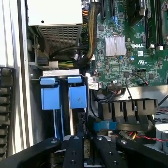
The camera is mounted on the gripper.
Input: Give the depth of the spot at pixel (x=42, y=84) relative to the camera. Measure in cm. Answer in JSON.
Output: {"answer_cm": 16.1}
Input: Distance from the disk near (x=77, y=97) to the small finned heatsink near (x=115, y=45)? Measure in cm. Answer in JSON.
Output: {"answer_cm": 18.9}
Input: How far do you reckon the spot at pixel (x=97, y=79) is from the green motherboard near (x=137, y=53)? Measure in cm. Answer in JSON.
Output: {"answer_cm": 11.2}
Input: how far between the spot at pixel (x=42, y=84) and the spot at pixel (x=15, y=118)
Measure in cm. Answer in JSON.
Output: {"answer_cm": 20.1}
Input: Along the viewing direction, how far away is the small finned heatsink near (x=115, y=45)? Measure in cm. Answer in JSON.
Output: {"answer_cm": 30.9}
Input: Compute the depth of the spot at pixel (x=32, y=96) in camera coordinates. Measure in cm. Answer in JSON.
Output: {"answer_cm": 15.6}
